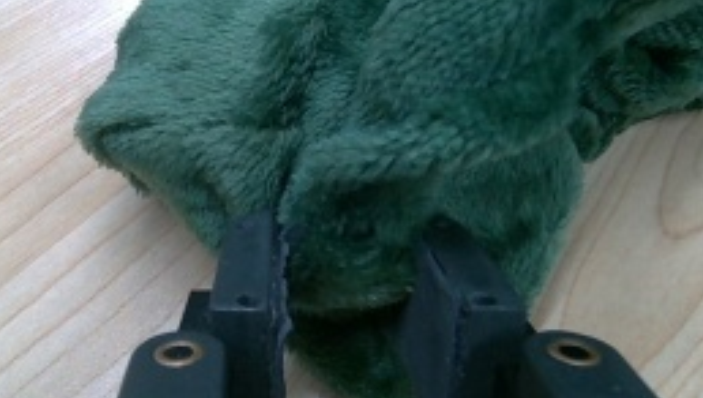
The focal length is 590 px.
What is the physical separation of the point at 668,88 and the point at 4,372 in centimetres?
16.1

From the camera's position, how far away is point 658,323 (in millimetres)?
133

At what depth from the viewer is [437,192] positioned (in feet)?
0.301

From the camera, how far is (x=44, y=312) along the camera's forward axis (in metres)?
0.125

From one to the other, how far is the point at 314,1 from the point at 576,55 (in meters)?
0.041

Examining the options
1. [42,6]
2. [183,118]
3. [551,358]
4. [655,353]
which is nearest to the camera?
[551,358]

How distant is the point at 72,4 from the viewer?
180 millimetres

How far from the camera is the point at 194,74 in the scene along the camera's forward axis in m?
0.098

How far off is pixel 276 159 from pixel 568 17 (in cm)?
4.7

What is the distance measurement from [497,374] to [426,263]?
0.018 metres

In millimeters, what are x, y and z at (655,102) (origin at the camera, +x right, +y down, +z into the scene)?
(69, -22, 146)

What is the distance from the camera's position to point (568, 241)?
0.143m

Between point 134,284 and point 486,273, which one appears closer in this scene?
point 486,273

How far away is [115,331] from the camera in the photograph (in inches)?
4.89

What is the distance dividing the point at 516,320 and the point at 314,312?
0.035 meters

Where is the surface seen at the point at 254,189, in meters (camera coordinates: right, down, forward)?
(-0.016, -0.002, 0.095)

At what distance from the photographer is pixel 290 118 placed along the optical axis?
0.097 m

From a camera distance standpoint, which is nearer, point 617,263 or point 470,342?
point 470,342

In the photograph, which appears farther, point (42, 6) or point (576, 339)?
point (42, 6)

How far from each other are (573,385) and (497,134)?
0.116 feet

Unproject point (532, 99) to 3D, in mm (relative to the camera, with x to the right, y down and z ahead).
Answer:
(25, -14, 88)

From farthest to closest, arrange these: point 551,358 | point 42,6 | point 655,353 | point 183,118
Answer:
1. point 42,6
2. point 655,353
3. point 183,118
4. point 551,358

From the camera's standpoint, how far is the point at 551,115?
9.0 cm
